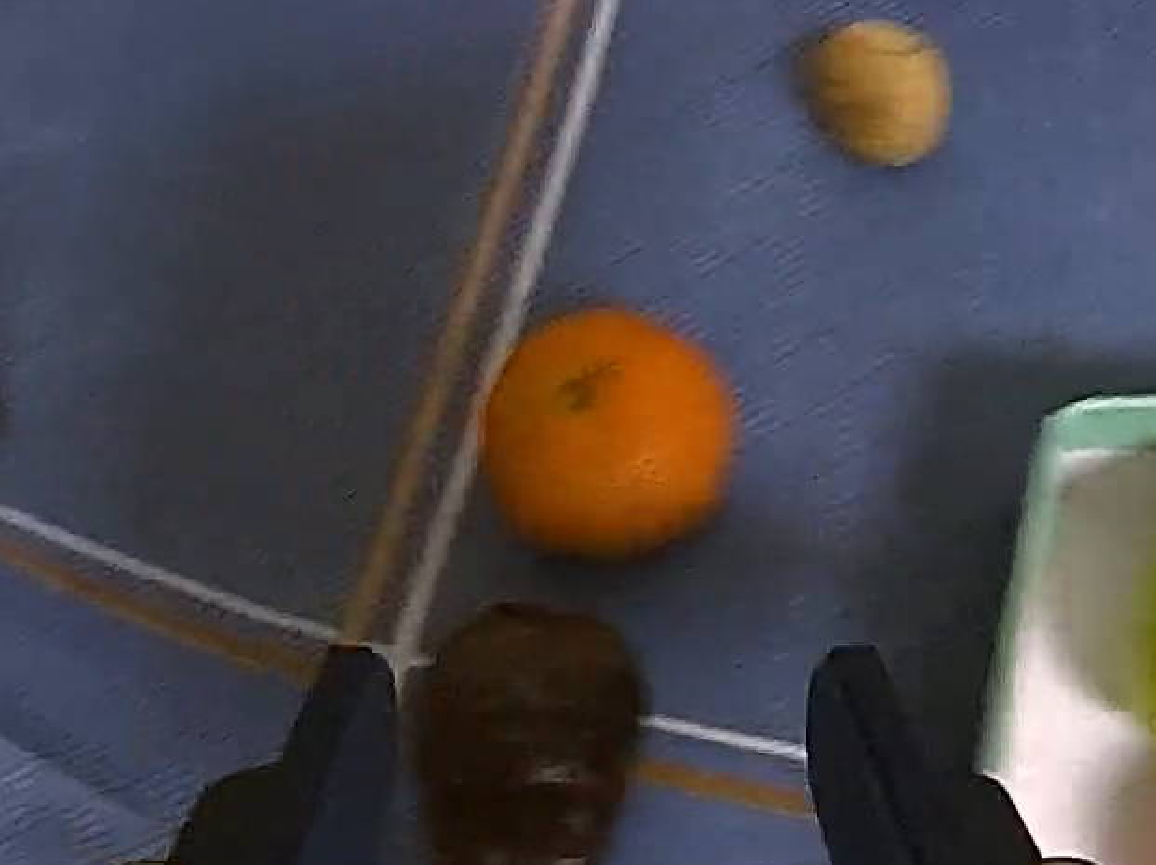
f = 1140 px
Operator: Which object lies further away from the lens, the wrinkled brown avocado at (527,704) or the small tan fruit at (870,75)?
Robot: the small tan fruit
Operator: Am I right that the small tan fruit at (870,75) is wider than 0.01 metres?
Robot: yep
